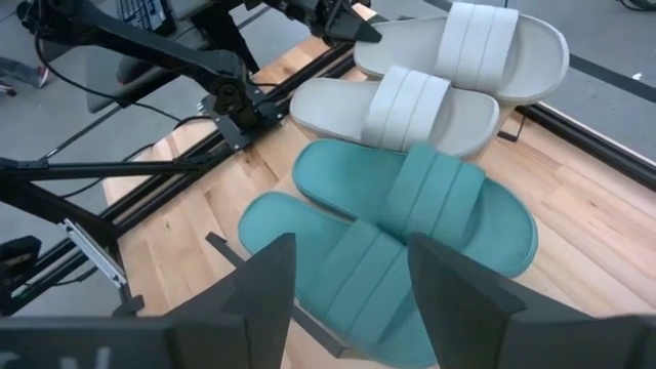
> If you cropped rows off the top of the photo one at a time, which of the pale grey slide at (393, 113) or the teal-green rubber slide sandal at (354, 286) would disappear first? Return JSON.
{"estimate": "the pale grey slide"}
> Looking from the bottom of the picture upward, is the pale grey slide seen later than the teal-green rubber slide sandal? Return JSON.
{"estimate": "yes"}
